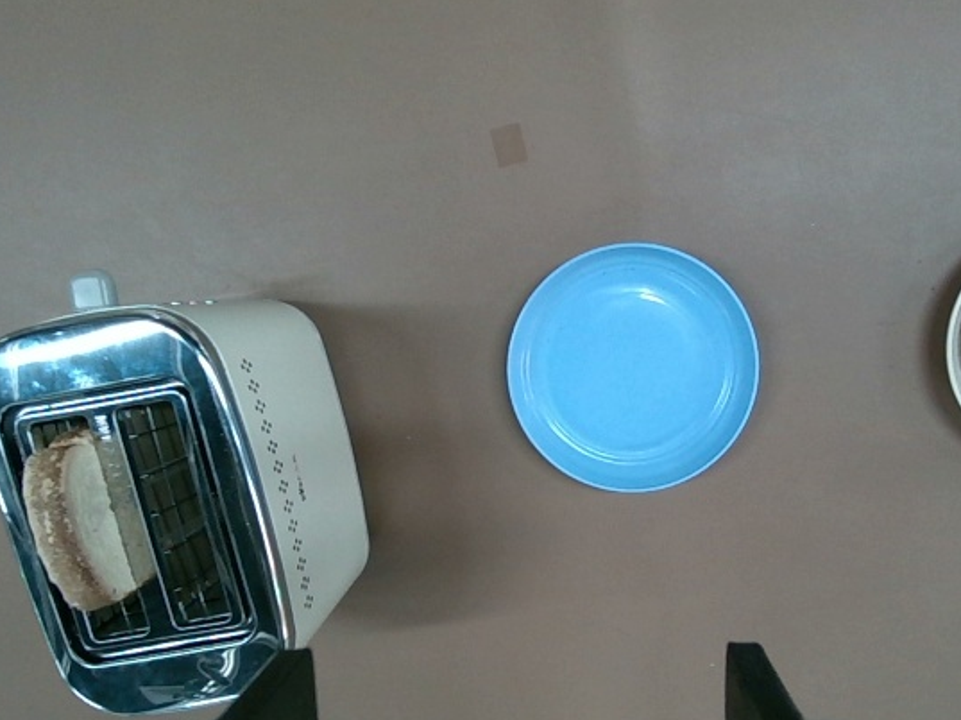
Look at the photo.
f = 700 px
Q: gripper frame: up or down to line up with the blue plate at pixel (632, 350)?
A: For pointing at the blue plate at pixel (632, 350), the required vertical shift in the gripper's frame is up.
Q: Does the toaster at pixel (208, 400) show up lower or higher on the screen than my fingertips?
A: In the frame, the toaster at pixel (208, 400) appears higher than the fingertips.
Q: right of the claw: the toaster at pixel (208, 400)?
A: No
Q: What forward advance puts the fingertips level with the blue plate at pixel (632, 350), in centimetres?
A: Close to 40.7 centimetres.
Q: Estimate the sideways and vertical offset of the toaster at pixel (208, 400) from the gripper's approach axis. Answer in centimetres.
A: The sideways and vertical offset from the gripper's axis to the toaster at pixel (208, 400) is 19.8 centimetres left and 4.0 centimetres up.
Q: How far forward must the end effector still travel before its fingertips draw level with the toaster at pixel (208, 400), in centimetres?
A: Close to 23.8 centimetres.
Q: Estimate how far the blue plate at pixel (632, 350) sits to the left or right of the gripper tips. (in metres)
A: Roughly 0.061 metres right for the blue plate at pixel (632, 350).
